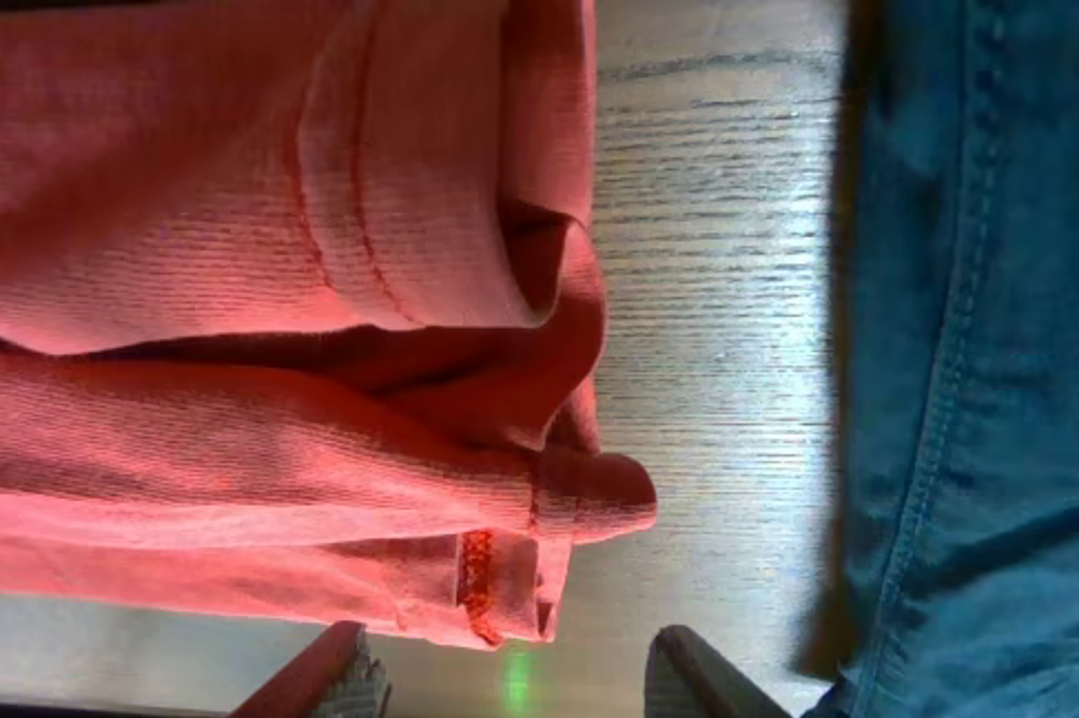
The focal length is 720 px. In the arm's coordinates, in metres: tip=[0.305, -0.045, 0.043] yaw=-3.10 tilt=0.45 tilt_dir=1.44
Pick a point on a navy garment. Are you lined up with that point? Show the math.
Navy garment: pixel (1033, 457)
Going straight down, the gripper lands at: (518, 526)
Error right in the image ≈ 0.067 m
Error up in the image ≈ 0.018 m
Image right, in the arm's axes = (cos(yaw), sin(yaw)) = (cos(-3.10), sin(-3.10)) = (-0.999, -0.042)
Image up, in the arm's axes = (-sin(yaw), cos(yaw)) = (0.042, -0.999)
Move = error right × image right + error up × image up = 0.067 × (-0.999, -0.042) + 0.018 × (0.042, -0.999) = (-0.066, -0.021) m
Goal = tip + move = (0.305, -0.045) + (-0.066, -0.021) = (0.239, -0.066) m
Length of the move = √((-0.066)² + (-0.021)²) = 0.069 m
Lined up (within 0.02 m)? 0.069 ≥ 0.02, so no
